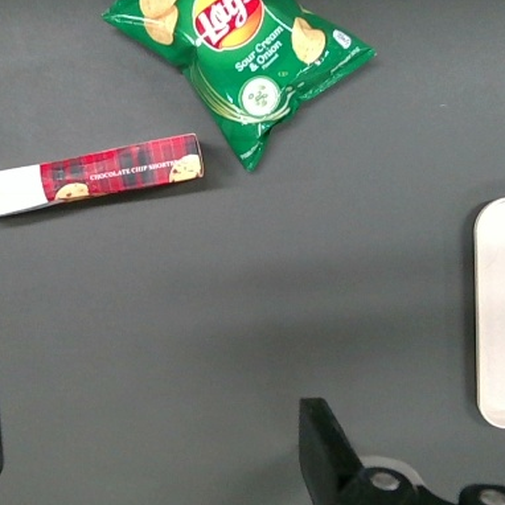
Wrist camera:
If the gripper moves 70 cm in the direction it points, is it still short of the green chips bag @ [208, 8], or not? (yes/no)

No

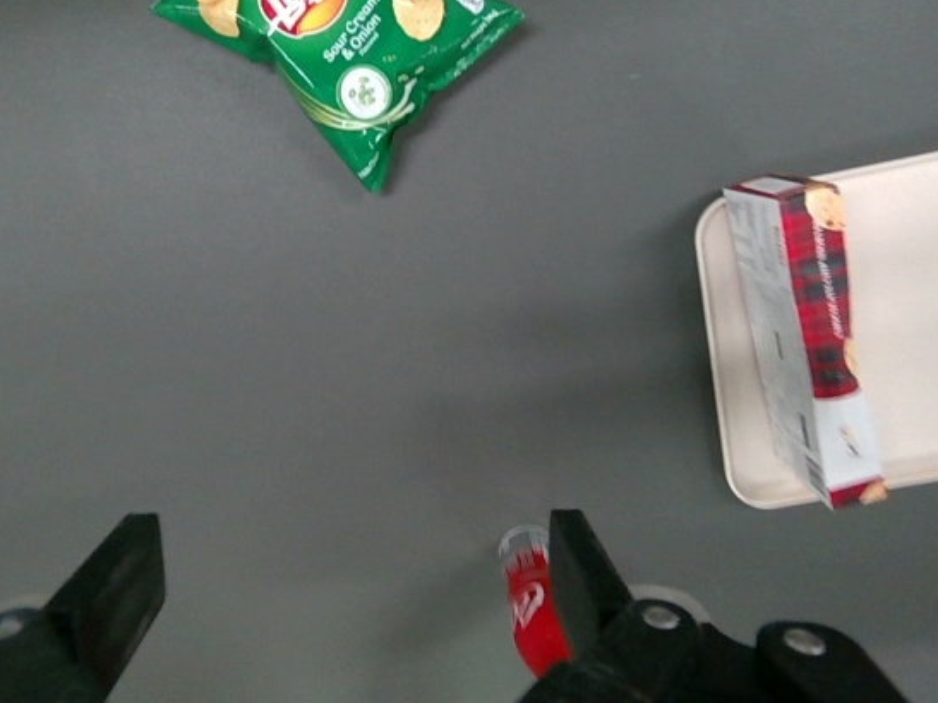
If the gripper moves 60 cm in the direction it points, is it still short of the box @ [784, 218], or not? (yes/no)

No

